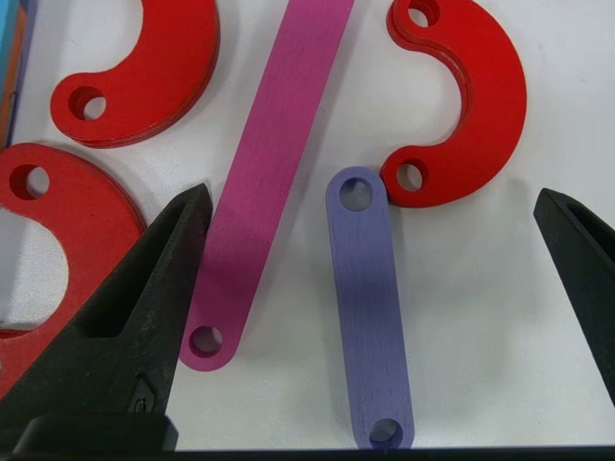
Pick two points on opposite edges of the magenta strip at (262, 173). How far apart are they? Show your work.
Real size: about 1.8 cm
Edges: (232, 163), (292, 183)
Size in pixels = sqrt((292 - 232)^2 + (183 - 163)^2) = 63 px
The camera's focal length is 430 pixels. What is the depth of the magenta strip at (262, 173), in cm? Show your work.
Depth = focal length * real size / size in pixels = 430 * 1.8 / 63 = 12.3 cm
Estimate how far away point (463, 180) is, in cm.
12.9
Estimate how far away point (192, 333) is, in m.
0.117
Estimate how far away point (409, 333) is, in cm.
13.2
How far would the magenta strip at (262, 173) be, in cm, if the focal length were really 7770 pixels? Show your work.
Depth = focal length * real size / size in pixels = 7770 * 1.8 / 63 = 222.0 cm
